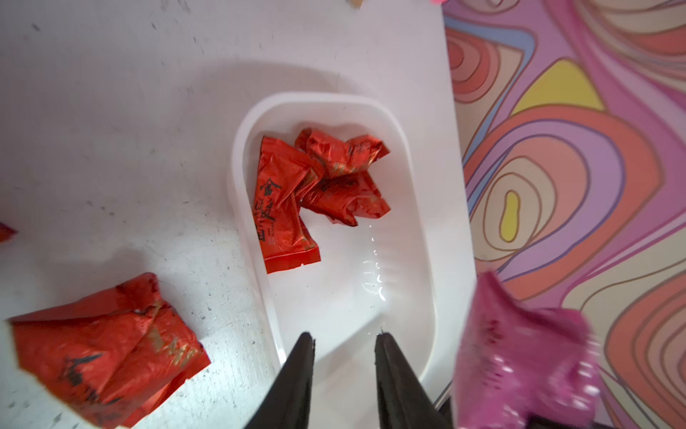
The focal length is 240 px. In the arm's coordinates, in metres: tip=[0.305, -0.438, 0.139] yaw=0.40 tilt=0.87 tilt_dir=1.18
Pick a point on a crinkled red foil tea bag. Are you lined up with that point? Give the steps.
Crinkled red foil tea bag: at (110, 349)
Going straight down, the gripper lands at: (242, 293)
Offset right in the picture ≈ -0.073 m
Offset up in the picture ≈ -0.009 m
Picture right, in the arm's axes = (cos(yaw), sin(yaw)) = (cos(0.40), sin(0.40)) = (0.921, 0.389)
Picture up, in the arm's axes = (-sin(yaw), cos(yaw)) = (-0.389, 0.921)
Move = offset right × picture right + offset up × picture up = -0.073 × (0.921, 0.389) + (-0.009) × (-0.389, 0.921) = (-0.064, -0.037) m
Goal = tip + move = (0.305, -0.438) + (-0.064, -0.037) = (0.241, -0.475) m
Distance to move = √((-0.064)² + (-0.037)²) = 0.074 m
Lined up (within 0.02 m)? 0.074 ≥ 0.02, so no
